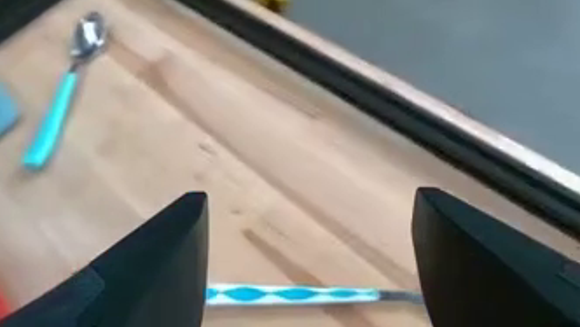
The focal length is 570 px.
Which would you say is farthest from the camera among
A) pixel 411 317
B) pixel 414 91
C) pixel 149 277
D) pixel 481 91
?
pixel 481 91

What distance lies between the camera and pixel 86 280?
0.07m

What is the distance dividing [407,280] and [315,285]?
0.06 meters

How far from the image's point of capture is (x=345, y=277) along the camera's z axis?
0.39 metres

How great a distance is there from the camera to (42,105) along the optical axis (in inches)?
21.66

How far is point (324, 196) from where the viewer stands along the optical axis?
1.417 ft

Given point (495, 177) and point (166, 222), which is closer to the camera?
point (166, 222)

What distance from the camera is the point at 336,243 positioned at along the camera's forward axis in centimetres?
40.9

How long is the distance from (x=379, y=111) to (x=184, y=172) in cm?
16.7

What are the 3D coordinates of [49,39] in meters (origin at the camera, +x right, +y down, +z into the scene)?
(-0.269, -0.138, 0.610)

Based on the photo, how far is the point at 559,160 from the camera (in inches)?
53.66

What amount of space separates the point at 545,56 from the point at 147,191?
4.524 ft

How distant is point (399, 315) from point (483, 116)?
1.20 meters

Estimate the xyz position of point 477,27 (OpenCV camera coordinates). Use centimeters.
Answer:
(54.2, -39.7, 165.5)

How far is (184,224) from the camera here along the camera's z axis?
0.289ft

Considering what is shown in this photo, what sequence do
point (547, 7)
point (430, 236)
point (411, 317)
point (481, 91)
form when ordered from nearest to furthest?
point (430, 236) → point (411, 317) → point (481, 91) → point (547, 7)

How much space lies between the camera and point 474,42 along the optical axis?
1.62 metres

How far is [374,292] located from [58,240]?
0.26 m

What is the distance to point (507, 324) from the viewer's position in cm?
7.5

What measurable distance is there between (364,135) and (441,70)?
1208 millimetres

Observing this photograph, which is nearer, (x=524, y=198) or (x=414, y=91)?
(x=524, y=198)

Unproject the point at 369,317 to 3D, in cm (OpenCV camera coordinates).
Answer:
(5.0, 9.7, 37.7)

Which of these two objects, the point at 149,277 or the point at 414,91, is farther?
the point at 414,91
